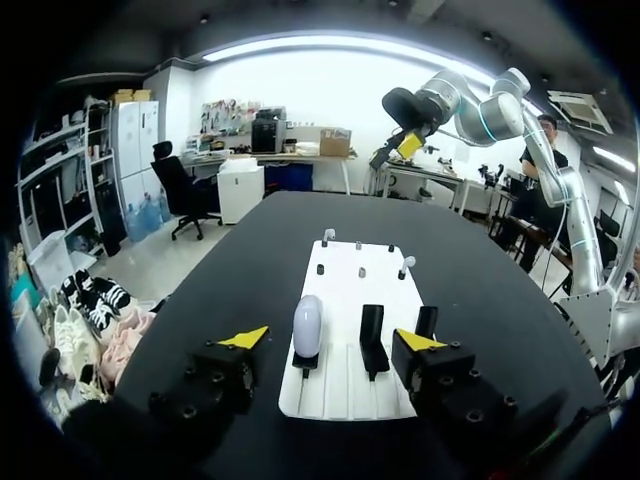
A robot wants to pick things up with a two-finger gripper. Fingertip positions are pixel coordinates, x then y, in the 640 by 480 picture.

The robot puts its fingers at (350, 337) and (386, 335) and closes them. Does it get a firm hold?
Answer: Yes

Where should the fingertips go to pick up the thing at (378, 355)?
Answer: [[347, 349], [391, 348]]

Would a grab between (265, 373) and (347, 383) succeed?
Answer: No

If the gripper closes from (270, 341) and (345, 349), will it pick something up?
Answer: Yes

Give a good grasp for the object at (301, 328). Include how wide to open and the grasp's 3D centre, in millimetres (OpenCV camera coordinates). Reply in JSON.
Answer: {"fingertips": [[282, 336], [334, 339]], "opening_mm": 46, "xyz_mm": [-23, 76, 175]}

